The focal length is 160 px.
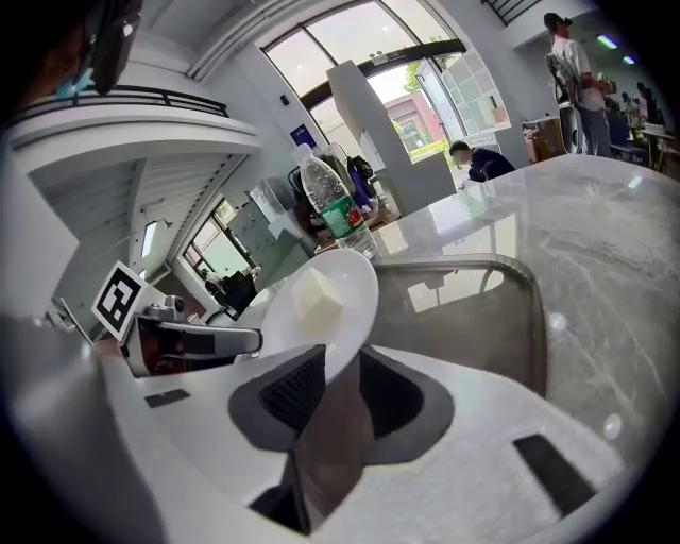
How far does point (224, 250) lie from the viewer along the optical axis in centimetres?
391.5

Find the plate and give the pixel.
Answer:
(351, 286)

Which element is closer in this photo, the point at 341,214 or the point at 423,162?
the point at 341,214

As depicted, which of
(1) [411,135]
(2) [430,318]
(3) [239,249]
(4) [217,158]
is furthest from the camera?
(3) [239,249]

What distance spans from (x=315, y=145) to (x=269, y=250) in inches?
82.37

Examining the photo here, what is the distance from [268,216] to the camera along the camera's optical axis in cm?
262.9

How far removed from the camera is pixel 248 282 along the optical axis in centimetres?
202.3

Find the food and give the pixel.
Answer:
(317, 300)

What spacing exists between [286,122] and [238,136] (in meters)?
0.854

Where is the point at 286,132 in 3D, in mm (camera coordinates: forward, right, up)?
(2244, -984, 2328)

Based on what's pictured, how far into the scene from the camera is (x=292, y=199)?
277.0 cm

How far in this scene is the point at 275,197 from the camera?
96.33 inches

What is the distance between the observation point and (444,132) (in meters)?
2.456

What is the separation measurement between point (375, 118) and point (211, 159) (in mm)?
2883

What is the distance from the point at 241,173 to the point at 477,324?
12.446 ft

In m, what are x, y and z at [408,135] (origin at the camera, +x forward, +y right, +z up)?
(2.628, 1.355, 2.673)

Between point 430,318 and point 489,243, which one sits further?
point 489,243

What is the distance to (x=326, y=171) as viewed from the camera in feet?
0.765

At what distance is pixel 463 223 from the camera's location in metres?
0.233
